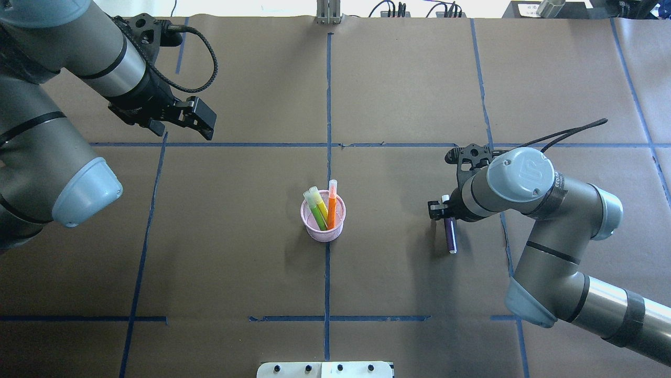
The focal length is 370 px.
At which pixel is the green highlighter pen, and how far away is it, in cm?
(310, 199), 74.2 cm
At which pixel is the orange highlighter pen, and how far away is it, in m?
(332, 195), 0.740 m
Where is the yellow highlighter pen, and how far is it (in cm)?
(318, 198), 75.0 cm
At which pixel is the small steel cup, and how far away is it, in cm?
(547, 8), 107.5 cm
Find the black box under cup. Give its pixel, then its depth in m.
(571, 9), 1.106 m
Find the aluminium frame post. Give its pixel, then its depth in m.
(328, 11), 0.992 m
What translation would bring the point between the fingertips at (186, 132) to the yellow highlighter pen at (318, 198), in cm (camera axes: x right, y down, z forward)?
22.4, 11.7, 11.1
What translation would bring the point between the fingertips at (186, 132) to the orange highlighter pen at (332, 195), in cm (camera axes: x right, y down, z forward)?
25.3, 11.0, 10.1
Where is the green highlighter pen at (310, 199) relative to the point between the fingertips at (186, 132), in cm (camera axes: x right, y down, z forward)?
20.8, 12.0, 10.4
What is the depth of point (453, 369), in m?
0.727
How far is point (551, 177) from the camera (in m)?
0.502
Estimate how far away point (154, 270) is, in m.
0.789
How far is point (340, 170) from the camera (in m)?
0.871
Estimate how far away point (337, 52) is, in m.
0.992
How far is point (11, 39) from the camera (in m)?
0.348
